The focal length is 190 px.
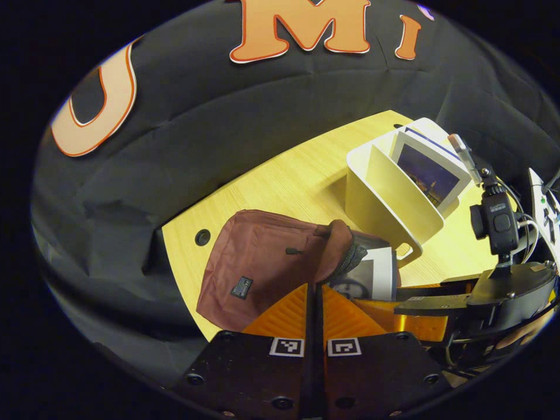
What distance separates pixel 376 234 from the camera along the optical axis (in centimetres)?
36.2

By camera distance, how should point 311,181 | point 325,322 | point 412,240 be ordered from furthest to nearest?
1. point 311,181
2. point 412,240
3. point 325,322

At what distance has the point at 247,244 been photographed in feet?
1.18

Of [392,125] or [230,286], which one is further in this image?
[392,125]

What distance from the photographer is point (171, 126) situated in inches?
11.29

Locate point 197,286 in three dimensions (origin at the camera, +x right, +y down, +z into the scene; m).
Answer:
(-0.219, 0.217, 0.409)

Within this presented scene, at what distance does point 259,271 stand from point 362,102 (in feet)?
2.24

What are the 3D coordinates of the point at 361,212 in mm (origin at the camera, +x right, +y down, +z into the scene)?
(171, 6, 366)

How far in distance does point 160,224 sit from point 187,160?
27.2cm

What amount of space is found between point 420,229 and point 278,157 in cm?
48.2

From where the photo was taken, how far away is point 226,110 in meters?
0.33

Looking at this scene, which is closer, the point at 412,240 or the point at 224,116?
the point at 412,240

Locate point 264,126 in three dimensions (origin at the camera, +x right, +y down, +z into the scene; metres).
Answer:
(-0.046, -0.237, 0.428)

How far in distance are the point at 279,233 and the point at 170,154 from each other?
0.30 m

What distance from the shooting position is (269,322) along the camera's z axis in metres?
0.09

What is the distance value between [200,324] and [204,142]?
482mm

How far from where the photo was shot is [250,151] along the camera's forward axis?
487mm

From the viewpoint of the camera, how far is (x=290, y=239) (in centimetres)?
35.2

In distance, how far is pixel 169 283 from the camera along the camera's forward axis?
46.5 cm

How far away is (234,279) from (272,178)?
1.143 ft

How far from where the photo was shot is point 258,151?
503 mm

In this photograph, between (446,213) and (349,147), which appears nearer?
(446,213)

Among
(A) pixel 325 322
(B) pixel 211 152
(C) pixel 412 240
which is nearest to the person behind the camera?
(A) pixel 325 322
